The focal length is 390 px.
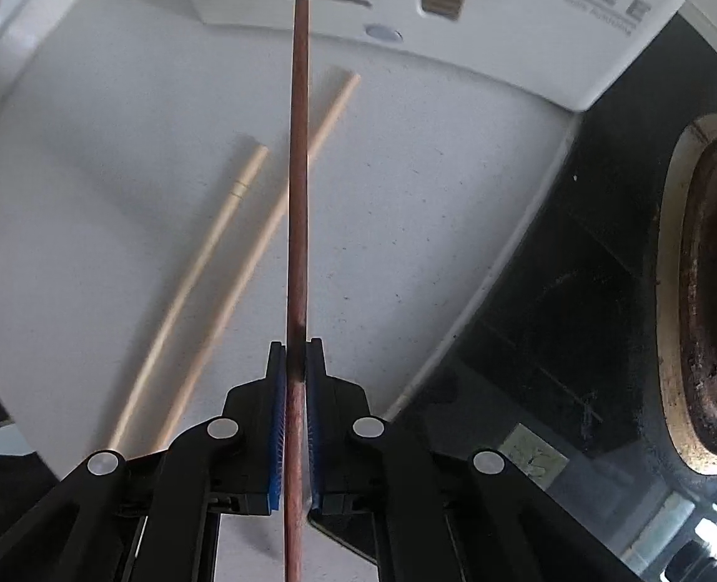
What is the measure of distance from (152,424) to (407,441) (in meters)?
0.164

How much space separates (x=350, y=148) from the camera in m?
0.170

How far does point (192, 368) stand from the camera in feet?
0.578

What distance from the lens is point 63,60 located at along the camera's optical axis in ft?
0.572

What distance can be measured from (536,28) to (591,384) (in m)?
0.170

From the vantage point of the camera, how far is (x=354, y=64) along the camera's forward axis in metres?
0.169

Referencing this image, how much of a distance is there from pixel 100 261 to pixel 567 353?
250 mm

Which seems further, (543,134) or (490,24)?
(543,134)

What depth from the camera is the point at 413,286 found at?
0.171 m

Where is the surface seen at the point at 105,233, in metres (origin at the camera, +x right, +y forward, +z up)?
(-0.139, 0.176, 0.031)

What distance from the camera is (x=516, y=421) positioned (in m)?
0.169

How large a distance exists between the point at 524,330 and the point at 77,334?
24.1 centimetres

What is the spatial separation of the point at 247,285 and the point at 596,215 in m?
0.178

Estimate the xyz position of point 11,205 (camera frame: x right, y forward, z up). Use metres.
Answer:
(-0.238, 0.179, 0.056)

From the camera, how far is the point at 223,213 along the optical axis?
173 millimetres

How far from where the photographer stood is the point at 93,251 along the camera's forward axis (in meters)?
0.177

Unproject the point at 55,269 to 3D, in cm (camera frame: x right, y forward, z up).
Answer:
(-18.2, 17.8, 1.0)

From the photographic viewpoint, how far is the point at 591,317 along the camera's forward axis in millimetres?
167

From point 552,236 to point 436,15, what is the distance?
0.385ft

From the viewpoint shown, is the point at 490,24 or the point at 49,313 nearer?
the point at 490,24
